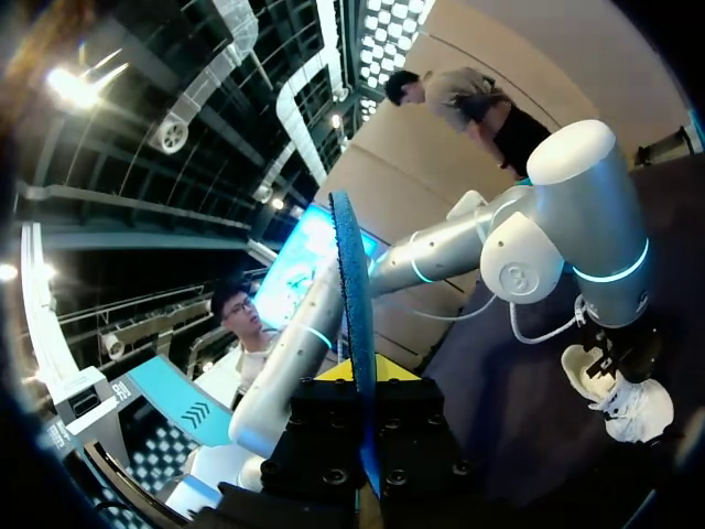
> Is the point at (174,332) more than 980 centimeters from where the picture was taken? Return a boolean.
False
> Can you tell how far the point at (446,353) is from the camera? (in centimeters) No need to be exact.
87 centimeters, roughly.
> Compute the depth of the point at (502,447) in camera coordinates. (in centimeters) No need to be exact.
I'd say 35 centimeters.
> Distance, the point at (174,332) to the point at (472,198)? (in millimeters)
About 7179 millimeters, straight-line.
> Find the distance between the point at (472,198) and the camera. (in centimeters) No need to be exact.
Roughly 170 centimeters from the viewpoint.
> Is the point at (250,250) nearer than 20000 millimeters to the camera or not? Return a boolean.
True
